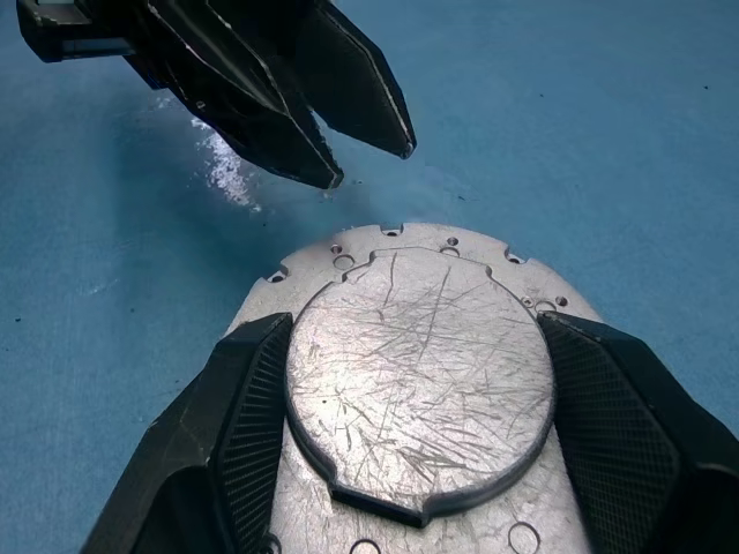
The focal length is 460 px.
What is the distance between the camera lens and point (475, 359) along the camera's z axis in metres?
0.093

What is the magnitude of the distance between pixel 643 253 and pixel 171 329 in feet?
0.580

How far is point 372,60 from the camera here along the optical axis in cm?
12.6

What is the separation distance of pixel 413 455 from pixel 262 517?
28 millimetres

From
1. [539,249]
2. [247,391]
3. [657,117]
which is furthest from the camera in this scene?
[657,117]

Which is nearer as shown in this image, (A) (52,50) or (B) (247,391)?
(B) (247,391)

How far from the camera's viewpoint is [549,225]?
0.607 ft

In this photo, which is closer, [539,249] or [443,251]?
[443,251]

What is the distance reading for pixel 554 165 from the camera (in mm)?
208

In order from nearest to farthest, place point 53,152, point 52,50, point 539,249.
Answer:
point 52,50
point 539,249
point 53,152

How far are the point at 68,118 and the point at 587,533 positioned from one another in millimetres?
267

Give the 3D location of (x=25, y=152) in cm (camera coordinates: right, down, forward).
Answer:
(-15.6, -5.7, 20.6)

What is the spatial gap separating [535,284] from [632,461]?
0.174 feet

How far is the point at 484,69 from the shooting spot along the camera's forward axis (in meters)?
0.260

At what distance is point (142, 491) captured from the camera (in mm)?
57

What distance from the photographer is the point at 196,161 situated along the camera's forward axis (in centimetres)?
20.5

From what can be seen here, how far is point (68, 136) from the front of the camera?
0.214 m

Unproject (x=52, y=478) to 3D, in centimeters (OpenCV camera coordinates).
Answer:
(-8.3, 5.4, 12.0)

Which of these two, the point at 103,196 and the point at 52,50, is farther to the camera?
the point at 103,196

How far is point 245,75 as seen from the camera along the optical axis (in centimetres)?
10.0

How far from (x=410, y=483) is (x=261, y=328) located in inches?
1.57

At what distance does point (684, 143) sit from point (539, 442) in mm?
210

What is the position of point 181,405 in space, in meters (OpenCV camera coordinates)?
(-0.028, 0.020, 0.069)
